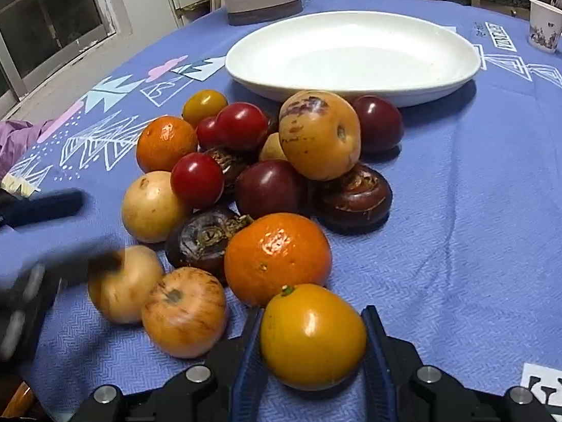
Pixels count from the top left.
**I'd like the distance from the camera to the orange at (281, 250).
A. 0.122 m
B. 0.070 m**
A

**What width must the gripper clear to close on the yellow fruit at (312, 335)?
A. 0.038 m
B. 0.013 m
C. 0.022 m**
A

**Which one is farther, camera-wise: the yellow fruit at (312, 335) or the paper cup?
A. the yellow fruit
B. the paper cup**
B

**At what distance from the camera does the white dish appear?
A. 0.455 m
B. 0.710 m
C. 0.291 m**
C

